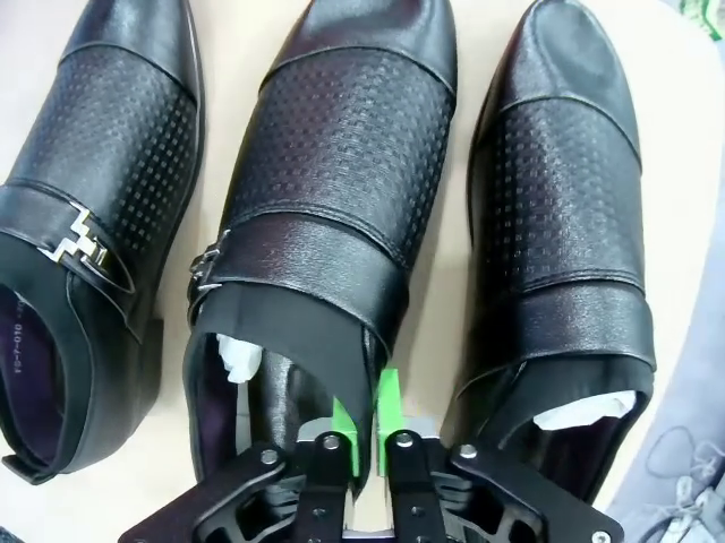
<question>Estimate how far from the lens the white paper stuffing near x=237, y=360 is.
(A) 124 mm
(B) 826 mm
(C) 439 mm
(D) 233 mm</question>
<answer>(A) 124 mm</answer>
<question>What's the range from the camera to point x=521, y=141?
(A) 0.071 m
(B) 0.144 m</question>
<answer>(B) 0.144 m</answer>
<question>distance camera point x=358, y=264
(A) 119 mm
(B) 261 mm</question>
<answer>(A) 119 mm</answer>
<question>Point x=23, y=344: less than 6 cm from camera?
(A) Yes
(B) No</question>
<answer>(B) No</answer>
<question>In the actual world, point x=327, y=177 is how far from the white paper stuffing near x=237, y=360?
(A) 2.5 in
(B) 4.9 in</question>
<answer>(A) 2.5 in</answer>
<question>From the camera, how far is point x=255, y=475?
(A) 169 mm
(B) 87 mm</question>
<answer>(B) 87 mm</answer>
